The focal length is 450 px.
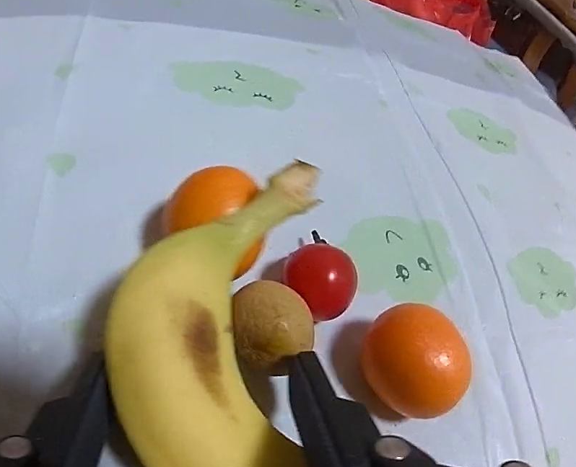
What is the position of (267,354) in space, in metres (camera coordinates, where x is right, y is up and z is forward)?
(-0.005, -0.035, 0.124)

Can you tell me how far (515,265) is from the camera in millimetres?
219

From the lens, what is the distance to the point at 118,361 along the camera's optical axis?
97mm

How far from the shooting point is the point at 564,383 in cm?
18.5

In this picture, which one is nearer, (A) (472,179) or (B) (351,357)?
(B) (351,357)

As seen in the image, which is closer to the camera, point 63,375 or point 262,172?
point 63,375

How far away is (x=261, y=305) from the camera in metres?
0.127

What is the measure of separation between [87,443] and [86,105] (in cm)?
15.3

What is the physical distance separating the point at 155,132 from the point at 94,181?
40 mm

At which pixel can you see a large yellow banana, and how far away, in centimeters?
(182, 320), 10.1 centimeters

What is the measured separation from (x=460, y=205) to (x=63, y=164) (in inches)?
7.71

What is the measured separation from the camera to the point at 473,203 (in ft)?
0.773

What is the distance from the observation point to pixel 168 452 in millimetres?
89

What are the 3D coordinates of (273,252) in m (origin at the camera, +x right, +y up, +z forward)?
(-0.005, -0.007, 0.167)

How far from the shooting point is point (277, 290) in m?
0.131

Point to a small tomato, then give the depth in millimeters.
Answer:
(319, 273), 143 millimeters

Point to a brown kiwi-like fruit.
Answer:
[272, 320]

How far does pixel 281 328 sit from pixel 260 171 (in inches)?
3.36

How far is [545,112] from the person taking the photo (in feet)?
1.263

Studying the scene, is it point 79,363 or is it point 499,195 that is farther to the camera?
point 499,195
